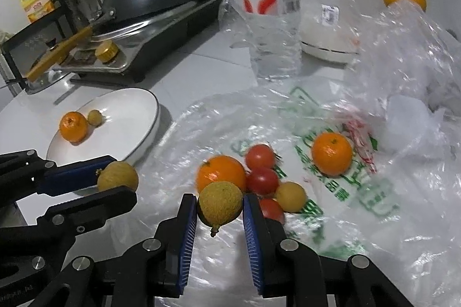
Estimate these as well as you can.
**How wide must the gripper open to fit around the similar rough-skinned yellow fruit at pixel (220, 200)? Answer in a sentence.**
I'd put it at 2.5 centimetres.

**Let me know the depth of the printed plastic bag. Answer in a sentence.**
The depth is 19.1 centimetres.

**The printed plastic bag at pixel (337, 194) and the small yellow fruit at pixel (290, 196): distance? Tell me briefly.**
Straight line: 5.2 centimetres.

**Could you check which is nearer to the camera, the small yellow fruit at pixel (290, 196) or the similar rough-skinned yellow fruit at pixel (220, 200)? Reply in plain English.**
The similar rough-skinned yellow fruit, by the look of it.

